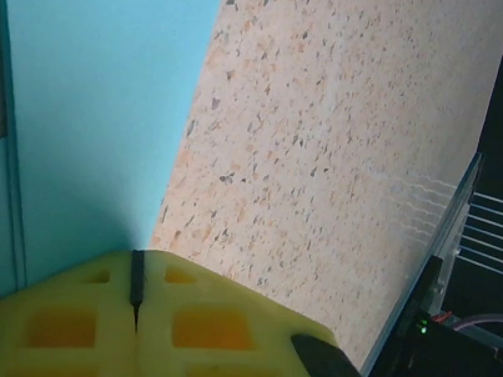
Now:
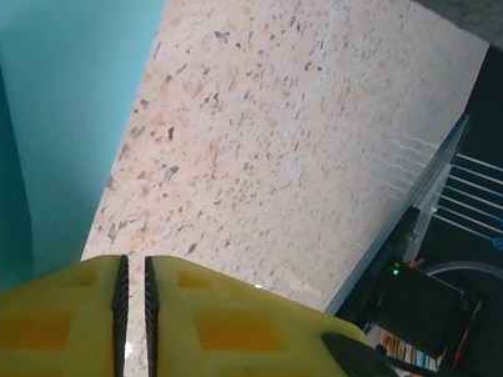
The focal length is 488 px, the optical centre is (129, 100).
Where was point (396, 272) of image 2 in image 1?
[424, 330]
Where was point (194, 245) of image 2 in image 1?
hidden
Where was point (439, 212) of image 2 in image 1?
[463, 253]
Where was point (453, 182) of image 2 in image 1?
[473, 222]
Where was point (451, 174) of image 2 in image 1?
[470, 213]
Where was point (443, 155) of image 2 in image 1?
[461, 195]
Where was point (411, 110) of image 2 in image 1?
[422, 169]
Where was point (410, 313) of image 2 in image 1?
[443, 375]
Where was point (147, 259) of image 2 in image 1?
on the gripper
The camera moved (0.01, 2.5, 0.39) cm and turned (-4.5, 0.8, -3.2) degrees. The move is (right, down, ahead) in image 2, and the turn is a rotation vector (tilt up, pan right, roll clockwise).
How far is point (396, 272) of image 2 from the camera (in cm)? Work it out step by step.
In image 1: (424, 330)
Lens distortion: small
Corrected for the turn = (424, 330) rotated by (4.5, -0.8, 3.2) degrees = (393, 298)
Disparity in y = 298 − 272 = 26 px
Pixels from centre = 298 − 100 = 198 px
Depth = (focal length × move down − pixels from centre × move ahead) ÷ disparity = (488 × 2.5 − 198 × 0.39) ÷ 26 = (1220 − 77.22) ÷ 26 = 1142.78 ÷ 26 = 44.0 cm
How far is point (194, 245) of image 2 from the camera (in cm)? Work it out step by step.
In image 1: hidden, so can't triangulate
Estimated depth ≈ 14.5 cm
